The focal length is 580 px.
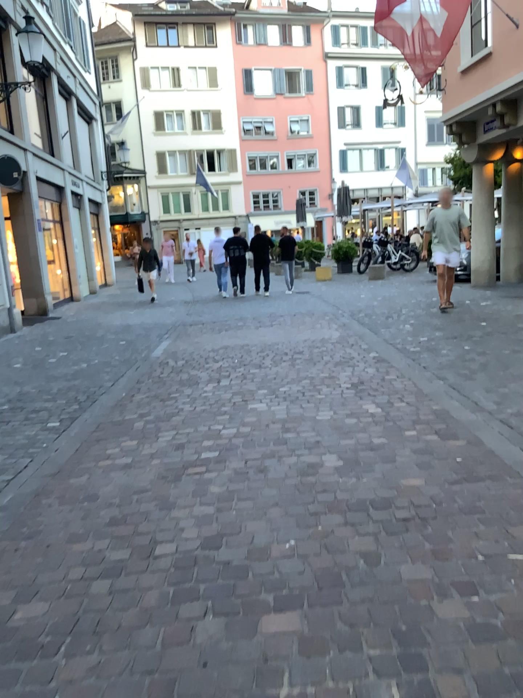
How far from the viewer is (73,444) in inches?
157

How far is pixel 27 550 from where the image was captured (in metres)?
2.59

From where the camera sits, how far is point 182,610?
6.57ft

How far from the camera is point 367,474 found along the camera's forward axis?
9.88ft

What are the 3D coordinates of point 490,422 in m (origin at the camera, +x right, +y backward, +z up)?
(1.49, -3.76, -0.53)

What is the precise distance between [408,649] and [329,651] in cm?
23

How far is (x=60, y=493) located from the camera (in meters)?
3.19

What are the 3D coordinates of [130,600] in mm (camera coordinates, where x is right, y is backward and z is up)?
(-468, -2098, -933)

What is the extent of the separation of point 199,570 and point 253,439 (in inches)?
58.3

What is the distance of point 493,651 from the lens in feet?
5.54

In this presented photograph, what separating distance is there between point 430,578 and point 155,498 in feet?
4.76

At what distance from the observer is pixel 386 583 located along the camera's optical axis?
6.74 feet

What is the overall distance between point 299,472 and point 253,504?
1.39 ft

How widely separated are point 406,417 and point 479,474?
995mm

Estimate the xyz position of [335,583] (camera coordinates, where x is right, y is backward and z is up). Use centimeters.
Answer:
(27, -208, -87)

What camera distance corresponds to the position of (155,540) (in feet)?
8.30

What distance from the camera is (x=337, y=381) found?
492cm
